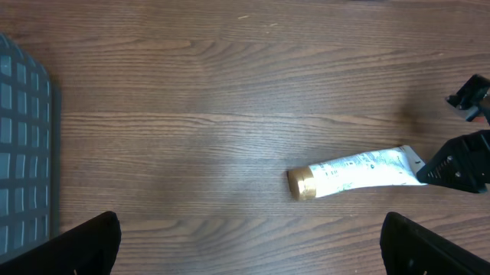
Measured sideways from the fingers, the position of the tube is 21 cm right.
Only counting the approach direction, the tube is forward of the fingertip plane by 24 cm.
